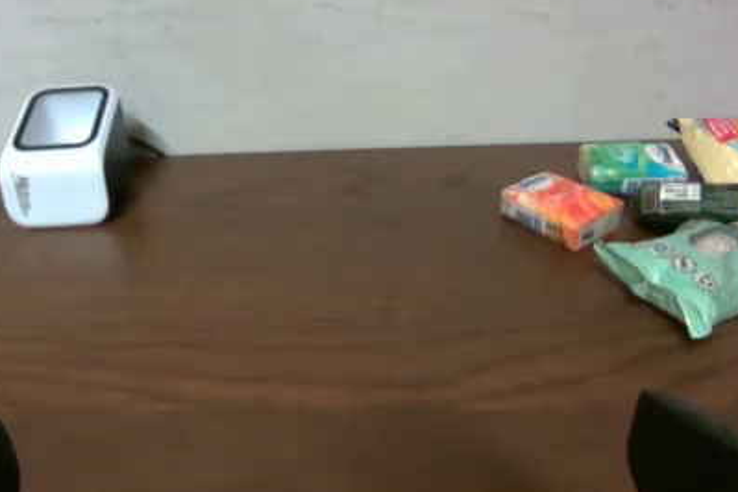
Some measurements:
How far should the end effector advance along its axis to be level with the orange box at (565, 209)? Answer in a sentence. Projected onto the approach axis, the distance from the fingertips to the orange box at (565, 209) comes to 0.327 meters.
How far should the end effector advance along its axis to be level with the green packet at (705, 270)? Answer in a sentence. Projected onto the approach axis, the distance from the fingertips to the green packet at (705, 270) comes to 0.244 meters.
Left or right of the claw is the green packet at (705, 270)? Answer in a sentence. The side of the gripper that the green packet at (705, 270) is on is the right.
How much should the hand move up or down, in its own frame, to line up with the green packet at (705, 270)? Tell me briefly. It's 0.091 meters down.
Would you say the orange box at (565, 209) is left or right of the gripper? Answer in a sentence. To reach the orange box at (565, 209), the hand has to go right.
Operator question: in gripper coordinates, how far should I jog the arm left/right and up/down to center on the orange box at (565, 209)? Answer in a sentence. It's 0.181 meters right and 0.086 meters down in the gripper's frame.
